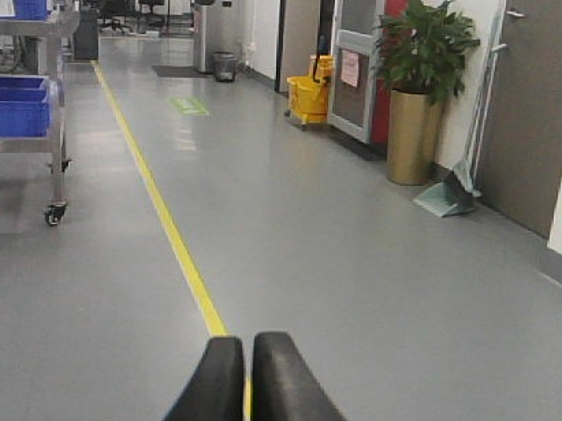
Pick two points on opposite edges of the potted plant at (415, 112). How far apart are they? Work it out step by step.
Physical span ≈ 95.6 cm
Edges: (404, 183), (433, 7)
Apparent span = √((433 - 404)² + (183 - 7)²) = 178 px
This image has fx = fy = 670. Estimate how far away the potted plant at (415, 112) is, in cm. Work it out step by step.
Distance = focal length · physical span / apparent span = 670 · 95.6 / 178 = 359.8 cm
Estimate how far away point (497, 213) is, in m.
3.45
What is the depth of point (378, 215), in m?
3.31
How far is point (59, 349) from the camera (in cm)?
200.6
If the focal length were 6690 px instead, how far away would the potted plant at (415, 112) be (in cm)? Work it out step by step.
Distance = focal length · physical span / apparent span = 6690 · 95.6 / 178 = 3593.1 cm
